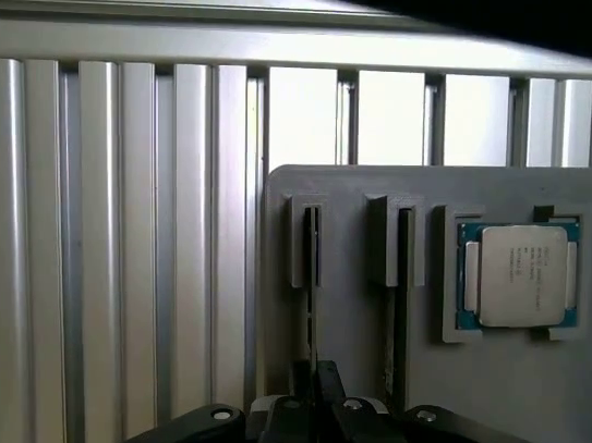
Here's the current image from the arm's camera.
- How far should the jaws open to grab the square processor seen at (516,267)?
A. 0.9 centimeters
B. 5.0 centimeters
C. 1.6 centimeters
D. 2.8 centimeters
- B
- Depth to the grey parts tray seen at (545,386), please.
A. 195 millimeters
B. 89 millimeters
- A
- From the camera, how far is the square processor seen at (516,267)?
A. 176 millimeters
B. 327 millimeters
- A
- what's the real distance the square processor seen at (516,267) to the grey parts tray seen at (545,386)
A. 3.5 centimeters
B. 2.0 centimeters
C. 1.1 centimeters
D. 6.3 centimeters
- D
